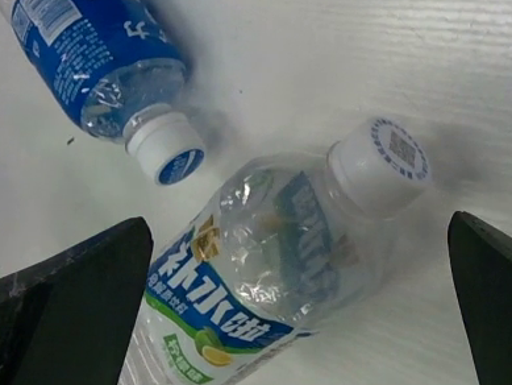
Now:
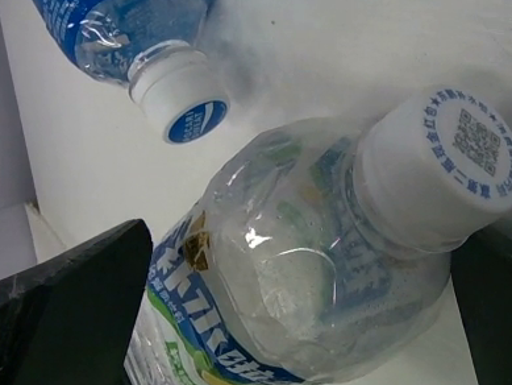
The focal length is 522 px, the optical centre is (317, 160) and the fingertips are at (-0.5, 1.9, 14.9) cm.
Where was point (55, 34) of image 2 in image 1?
[64, 98]
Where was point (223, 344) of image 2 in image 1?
[228, 312]
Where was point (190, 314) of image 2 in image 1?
[194, 301]
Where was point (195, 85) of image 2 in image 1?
[183, 135]
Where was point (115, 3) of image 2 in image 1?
[119, 74]
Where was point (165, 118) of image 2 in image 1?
[158, 162]
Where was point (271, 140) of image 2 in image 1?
[261, 163]
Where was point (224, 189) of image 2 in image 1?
[229, 197]
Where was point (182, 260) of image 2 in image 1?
[189, 257]
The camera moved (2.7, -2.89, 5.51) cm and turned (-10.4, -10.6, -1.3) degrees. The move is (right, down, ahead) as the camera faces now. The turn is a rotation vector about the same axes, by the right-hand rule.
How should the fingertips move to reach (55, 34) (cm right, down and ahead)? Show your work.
In image 1: (64, 98)
Lens distortion: small
With the camera's turn undone = (64, 98) rotated by (10.4, 10.6, 1.3) degrees = (170, 2)
Disparity in x = 170 - 55 = 115 px
Pixels from centre = 170 - 317 = -147 px
Depth = (focal length · move right - pixels from centre · move ahead) / disparity = (522 · 2.7 - (-147) · 5.51) / 115 = (1409.4 - (-809.97)) / 115 = 2219.37 / 115 = 19.3 cm
Right of the camera = (x - centre x) · depth / focal length = (55 - 317) · 19.3 / 522 = -9.7 cm
Down from the camera = (y - centre y) · depth / focal length = (34 - 160) · 19.3 / 522 = -4.7 cm
Offset = (right, down, depth) - fingertips = (-9.7, -4.7, 19.3) - (-0.5, 1.9, 14.9) = (-9.2, -6.6, 4.4) cm
Between the fingers? no
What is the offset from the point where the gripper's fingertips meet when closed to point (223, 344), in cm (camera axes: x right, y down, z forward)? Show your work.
In image 1: (228, 312)
Lens distortion: small
With the camera's turn undone = (228, 312) rotated by (10.4, 10.6, 1.3) degrees = (325, 211)
Disparity in y = 211 - 344 = -133 px
Pixels from centre = 211 - 160 = 51 px
Depth = (focal length · move down - pixels from centre · move ahead) / disparity = (522 · (-2.89) - 51 · 5.51) / (-133) = (-1508.58 - 281.01) / (-133) = -1789.59 / (-133) = 13.5 cm
Right of the camera = (x - centre x) · depth / focal length = (223 - 317) · 13.5 / 522 = -2.4 cm
Down from the camera = (y - centre y) · depth / focal length = (344 - 160) · 13.5 / 522 = 4.8 cm
Offset = (right, down, depth) - fingertips = (-2.4, 4.8, 13.5) - (-0.5, 1.9, 14.9) = (-1.9, 2.9, -1.4) cm
Between the fingers? maybe
